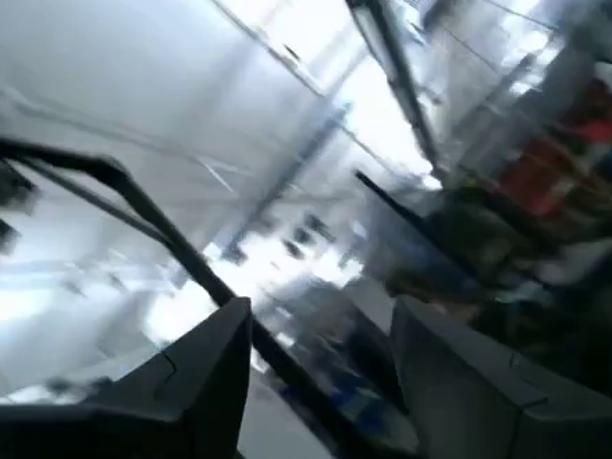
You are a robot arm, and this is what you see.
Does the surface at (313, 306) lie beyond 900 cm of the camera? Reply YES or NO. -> NO
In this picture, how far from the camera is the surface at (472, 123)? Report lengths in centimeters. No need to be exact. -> 389 cm
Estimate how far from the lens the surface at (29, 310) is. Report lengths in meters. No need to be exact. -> 2.64 m
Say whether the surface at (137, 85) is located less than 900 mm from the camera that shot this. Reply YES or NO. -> NO
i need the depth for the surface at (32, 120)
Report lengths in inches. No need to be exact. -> 76 in
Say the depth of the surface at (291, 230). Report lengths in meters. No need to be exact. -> 3.75 m
